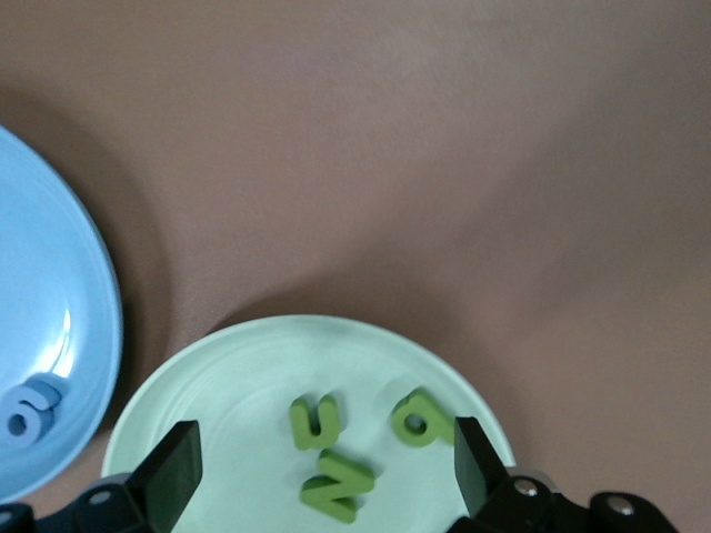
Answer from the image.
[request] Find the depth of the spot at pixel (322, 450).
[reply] 220 mm
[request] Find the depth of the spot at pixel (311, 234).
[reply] 209 mm
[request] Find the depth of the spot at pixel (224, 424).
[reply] 219 mm
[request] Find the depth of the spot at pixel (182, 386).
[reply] 206 mm
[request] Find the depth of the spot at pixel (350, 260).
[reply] 210 mm
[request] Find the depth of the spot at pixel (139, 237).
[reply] 211 mm
